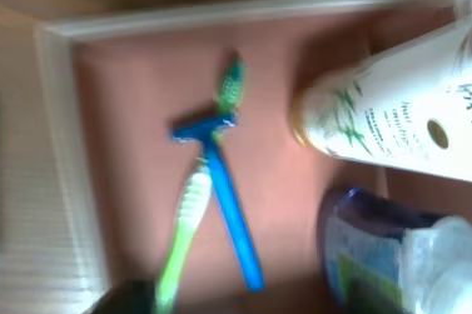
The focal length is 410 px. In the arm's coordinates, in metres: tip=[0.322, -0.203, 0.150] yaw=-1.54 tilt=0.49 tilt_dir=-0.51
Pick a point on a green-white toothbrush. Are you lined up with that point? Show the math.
Green-white toothbrush: pixel (195, 197)
Spot straight below the gripper: (164, 197)
Error right in the image ≈ 0.020 m
Error up in the image ≈ -0.001 m
Image right, in the arm's axes = (cos(yaw), sin(yaw)) = (cos(-1.54), sin(-1.54)) = (0.031, -1.000)
Image up, in the arm's axes = (-sin(yaw), cos(yaw)) = (1.000, 0.031)
Move = error right × image right + error up × image up = 0.020 × (0.031, -1.000) + (-0.001) × (1.000, 0.031) = (0.000, -0.020) m
Goal = tip + move = (0.322, -0.203) + (0.000, -0.020) = (0.322, -0.223) m
Length of the move = √(0.000² + (-0.020)²) = 0.02000 m
Lined up (within 0.02 m)? 0.02000 ≥ 0.02, so no
